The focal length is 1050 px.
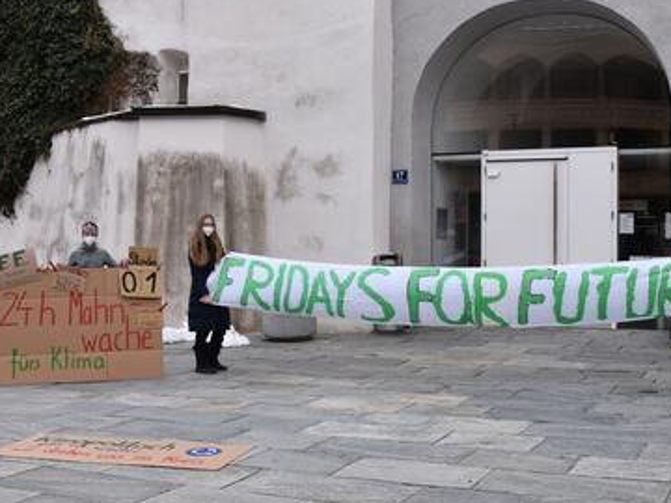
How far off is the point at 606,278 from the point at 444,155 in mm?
6765

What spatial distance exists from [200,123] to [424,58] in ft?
11.8

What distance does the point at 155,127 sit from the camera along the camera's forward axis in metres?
16.0

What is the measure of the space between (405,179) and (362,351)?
3695 mm

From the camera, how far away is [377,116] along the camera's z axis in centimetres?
1622

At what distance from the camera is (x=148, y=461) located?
7.23 meters

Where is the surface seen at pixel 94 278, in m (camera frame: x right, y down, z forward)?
(-2.61, 0.30, 11.58)

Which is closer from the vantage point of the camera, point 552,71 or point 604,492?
point 604,492

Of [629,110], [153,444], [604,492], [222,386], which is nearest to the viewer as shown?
[604,492]

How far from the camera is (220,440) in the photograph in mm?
7975

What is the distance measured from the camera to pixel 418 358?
13136 millimetres

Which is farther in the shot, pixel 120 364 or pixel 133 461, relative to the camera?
pixel 120 364

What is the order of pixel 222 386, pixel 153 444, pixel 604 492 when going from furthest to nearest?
pixel 222 386
pixel 153 444
pixel 604 492

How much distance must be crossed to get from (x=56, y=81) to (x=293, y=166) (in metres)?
5.70

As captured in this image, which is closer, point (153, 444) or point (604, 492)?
point (604, 492)

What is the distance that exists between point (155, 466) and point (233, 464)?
0.52 m

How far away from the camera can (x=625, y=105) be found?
16087 mm

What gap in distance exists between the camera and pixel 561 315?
10.9 meters

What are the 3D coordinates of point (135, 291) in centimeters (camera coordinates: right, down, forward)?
(-220, 44, 1170)

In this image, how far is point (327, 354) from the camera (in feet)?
44.6

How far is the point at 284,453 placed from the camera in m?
7.46

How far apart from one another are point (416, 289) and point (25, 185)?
38.6 feet

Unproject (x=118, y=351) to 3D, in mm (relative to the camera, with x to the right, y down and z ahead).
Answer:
(-2338, 1080, 11478)
